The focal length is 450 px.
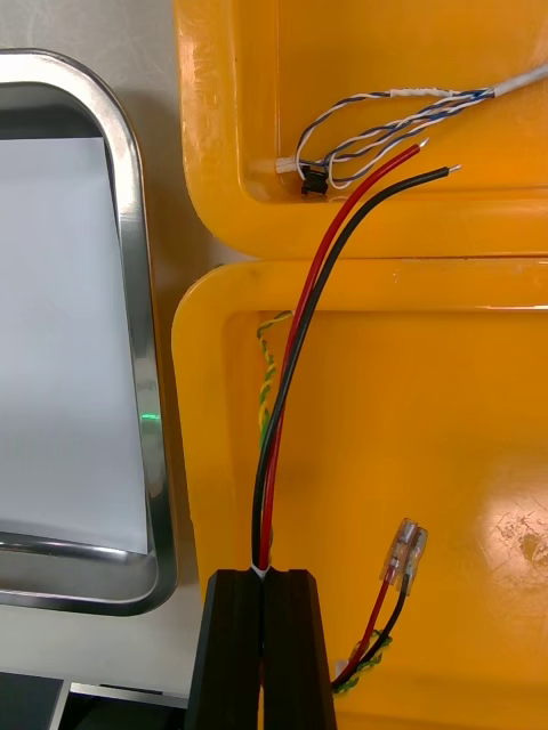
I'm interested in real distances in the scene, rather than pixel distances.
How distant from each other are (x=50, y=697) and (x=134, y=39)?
68.5 cm

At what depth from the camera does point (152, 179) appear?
0.19m

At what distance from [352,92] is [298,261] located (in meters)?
0.09

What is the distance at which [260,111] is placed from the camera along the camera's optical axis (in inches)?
5.96

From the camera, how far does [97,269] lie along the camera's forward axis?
203 mm

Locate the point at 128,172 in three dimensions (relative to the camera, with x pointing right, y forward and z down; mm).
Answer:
(-49, 162, -69)

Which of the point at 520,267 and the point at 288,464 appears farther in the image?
the point at 288,464

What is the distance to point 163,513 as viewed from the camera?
0.21m

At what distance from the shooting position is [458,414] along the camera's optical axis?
207mm

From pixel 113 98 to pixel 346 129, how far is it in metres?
0.09

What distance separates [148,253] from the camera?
0.563 ft

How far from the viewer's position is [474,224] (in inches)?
4.76

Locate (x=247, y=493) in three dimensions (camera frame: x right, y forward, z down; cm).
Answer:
(-0.7, 17.8, 5.1)

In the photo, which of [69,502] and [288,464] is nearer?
[288,464]

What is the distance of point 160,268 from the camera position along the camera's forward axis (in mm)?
205

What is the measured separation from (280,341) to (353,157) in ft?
0.27

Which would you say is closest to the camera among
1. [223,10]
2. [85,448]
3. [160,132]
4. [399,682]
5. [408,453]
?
[223,10]

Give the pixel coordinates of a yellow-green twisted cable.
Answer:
[268,365]
